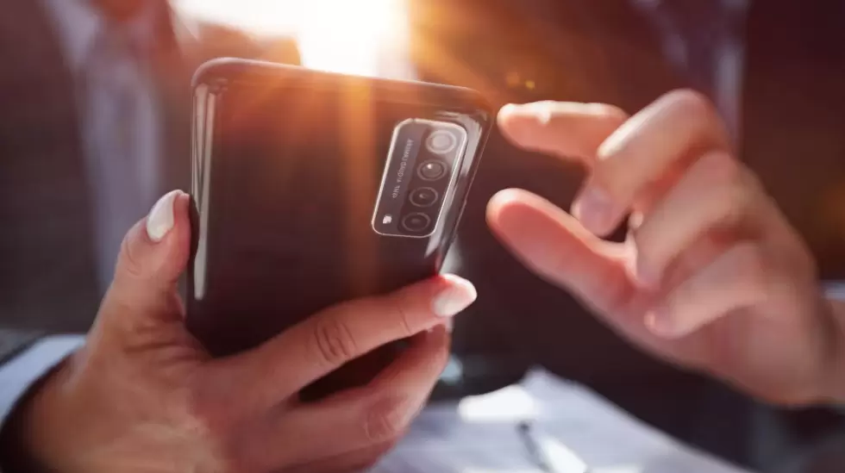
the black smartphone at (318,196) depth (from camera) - 23.8 centimeters.
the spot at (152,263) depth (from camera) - 23.0 centimeters.
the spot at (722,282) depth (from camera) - 24.3 centimeters.
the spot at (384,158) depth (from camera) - 23.3 centimeters.
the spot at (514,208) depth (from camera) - 28.5 centimeters.
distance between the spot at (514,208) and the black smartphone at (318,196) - 7.4 centimeters.
